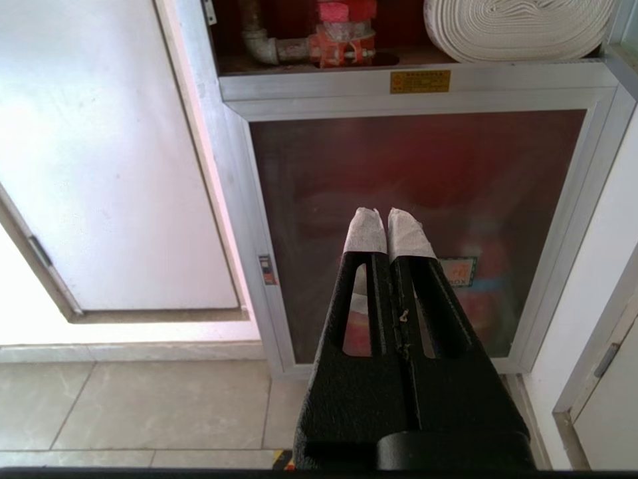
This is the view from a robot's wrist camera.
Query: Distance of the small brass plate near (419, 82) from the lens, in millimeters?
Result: Close to 663 mm.
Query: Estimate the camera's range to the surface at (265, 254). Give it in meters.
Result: About 0.908 m.
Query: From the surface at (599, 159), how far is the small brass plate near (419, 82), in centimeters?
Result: approx 35.6 cm
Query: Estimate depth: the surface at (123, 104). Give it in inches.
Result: Roughly 37.6 in.
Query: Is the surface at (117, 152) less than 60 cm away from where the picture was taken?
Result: Nope.
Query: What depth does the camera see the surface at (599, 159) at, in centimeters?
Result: The camera is 71.6 cm from the surface at (599, 159).
